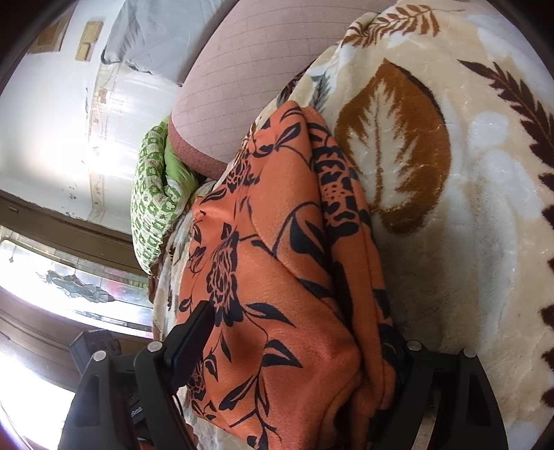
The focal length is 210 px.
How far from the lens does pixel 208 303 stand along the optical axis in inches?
4.18

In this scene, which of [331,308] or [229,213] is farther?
[229,213]

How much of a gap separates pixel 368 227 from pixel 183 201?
1.630 feet

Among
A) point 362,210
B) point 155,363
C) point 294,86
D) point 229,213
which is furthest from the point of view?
point 294,86

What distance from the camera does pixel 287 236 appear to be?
0.294 feet

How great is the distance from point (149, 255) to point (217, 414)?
2.153 feet

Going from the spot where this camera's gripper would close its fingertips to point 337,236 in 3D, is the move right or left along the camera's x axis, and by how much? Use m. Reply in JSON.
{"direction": "right", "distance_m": 0.023}

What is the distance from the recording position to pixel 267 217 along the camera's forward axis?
0.323 ft

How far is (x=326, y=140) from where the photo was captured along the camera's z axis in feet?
0.405

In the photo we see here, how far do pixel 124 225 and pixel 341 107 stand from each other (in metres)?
1.370

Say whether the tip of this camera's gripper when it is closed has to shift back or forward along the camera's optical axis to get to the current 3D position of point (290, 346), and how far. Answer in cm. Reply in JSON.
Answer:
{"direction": "back", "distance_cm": 5.0}

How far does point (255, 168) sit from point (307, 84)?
186 mm

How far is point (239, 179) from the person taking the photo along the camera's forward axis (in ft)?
0.640

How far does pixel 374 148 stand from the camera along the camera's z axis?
5.05 inches

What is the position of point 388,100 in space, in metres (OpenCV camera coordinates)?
(0.082, -0.110, 0.120)

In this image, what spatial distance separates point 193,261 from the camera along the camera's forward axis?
9.31 inches

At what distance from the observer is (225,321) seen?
0.388 feet

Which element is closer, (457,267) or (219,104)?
(457,267)

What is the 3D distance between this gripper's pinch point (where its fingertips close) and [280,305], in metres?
0.048

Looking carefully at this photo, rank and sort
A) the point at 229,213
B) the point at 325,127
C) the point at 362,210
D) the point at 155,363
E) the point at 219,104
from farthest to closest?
the point at 219,104, the point at 229,213, the point at 325,127, the point at 362,210, the point at 155,363

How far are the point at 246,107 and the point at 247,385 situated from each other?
0.432 meters

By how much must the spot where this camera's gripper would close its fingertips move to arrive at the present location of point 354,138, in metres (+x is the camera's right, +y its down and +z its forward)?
(0.055, -0.118, 0.014)

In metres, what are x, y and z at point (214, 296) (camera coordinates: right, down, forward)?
(-0.050, 0.039, 0.149)

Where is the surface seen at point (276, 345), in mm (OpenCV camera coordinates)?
(-2, 44, 85)

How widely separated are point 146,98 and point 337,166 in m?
0.801

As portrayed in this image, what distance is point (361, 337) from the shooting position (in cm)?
7.0

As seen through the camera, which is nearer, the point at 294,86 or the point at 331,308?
the point at 331,308
